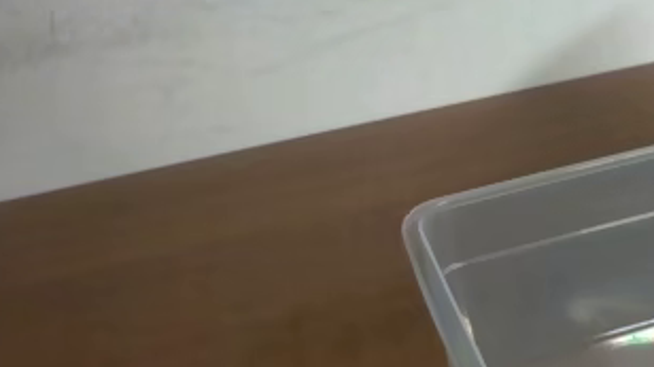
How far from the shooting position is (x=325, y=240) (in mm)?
473

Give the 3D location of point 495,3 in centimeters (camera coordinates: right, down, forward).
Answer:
(15.1, -16.1, 60.2)

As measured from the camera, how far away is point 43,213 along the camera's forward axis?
597 mm

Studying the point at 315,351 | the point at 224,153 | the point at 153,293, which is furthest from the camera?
the point at 224,153

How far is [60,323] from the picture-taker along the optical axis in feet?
1.480

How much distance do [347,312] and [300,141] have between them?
0.851 ft

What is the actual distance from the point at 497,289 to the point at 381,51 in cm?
34.5

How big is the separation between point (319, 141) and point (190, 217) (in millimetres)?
141

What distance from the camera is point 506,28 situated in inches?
24.16

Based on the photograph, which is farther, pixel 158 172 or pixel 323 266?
pixel 158 172

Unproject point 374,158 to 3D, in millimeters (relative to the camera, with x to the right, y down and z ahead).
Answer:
(41, -21, 572)

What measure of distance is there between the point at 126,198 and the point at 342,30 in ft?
0.753

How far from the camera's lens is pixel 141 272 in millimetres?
486

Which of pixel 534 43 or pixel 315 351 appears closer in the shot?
pixel 315 351

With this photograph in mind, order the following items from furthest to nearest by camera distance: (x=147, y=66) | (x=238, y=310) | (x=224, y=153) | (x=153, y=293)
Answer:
1. (x=224, y=153)
2. (x=147, y=66)
3. (x=153, y=293)
4. (x=238, y=310)

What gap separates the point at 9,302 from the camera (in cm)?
48.7

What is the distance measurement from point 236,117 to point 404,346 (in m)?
0.323

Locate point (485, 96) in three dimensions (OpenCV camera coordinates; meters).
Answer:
(0.150, -0.082, 0.639)

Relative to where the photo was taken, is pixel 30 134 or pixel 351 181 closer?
pixel 351 181

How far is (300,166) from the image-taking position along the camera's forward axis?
1.910 feet

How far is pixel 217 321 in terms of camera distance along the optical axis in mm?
419

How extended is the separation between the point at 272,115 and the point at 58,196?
0.639 ft

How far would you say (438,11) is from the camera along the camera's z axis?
601 mm
